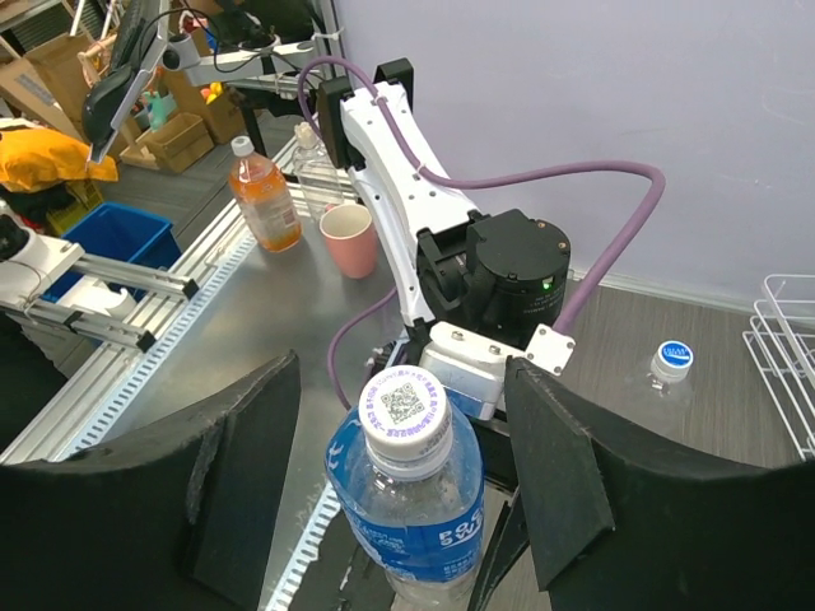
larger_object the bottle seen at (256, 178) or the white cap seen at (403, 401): the bottle
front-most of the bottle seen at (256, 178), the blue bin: the bottle
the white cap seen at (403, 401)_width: 1.1 in
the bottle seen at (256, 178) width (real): 3.4 in
